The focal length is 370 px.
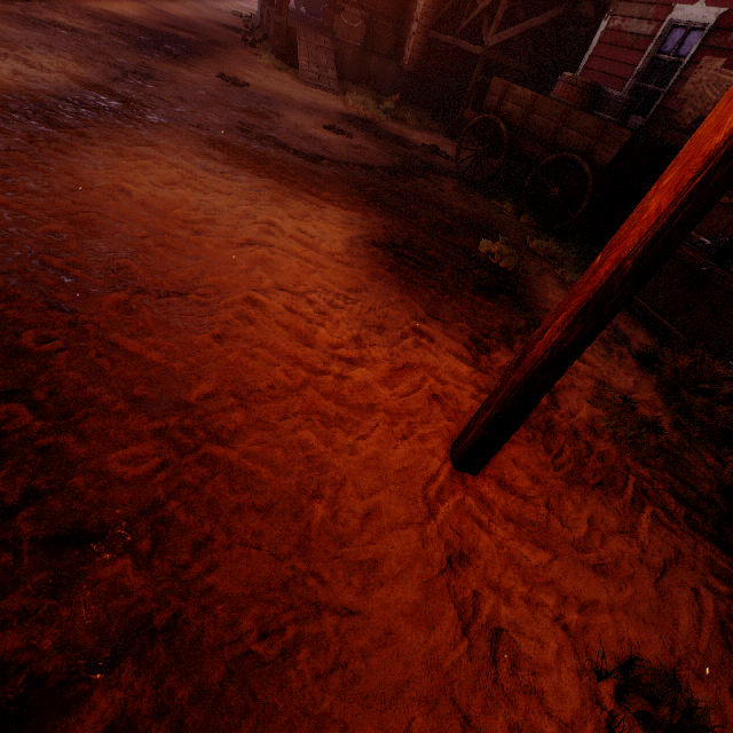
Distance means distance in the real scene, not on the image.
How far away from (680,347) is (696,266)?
67.7 inches

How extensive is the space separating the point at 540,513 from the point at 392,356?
4.62 feet

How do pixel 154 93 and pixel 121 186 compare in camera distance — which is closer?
pixel 121 186

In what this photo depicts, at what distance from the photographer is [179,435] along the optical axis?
6.24 ft

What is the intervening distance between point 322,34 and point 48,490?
14741mm

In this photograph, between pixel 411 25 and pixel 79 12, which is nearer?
pixel 79 12

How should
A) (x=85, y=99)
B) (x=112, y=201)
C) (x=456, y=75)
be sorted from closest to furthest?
(x=112, y=201) < (x=85, y=99) < (x=456, y=75)

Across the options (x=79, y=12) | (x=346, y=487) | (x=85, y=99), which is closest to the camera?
(x=346, y=487)

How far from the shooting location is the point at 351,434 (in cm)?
219

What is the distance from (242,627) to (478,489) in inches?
54.9

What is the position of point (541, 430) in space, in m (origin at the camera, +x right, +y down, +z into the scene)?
(1.29, 0.47, 2.70)

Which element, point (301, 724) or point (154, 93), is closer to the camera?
point (301, 724)

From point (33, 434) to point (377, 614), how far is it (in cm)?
176

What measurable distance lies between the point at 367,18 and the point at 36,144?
1136cm

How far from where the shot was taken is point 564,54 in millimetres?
9578

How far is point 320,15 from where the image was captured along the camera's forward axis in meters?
20.0

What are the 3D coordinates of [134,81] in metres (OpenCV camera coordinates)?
(-3.80, -4.67, 6.01)

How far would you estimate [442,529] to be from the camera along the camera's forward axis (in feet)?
6.26

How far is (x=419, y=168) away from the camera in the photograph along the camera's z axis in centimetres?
708

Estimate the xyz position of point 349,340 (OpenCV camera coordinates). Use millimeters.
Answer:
(-128, -198, 2822)

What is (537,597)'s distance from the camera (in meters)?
1.81

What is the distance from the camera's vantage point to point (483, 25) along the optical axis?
29.6 ft

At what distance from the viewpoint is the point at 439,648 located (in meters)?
1.54
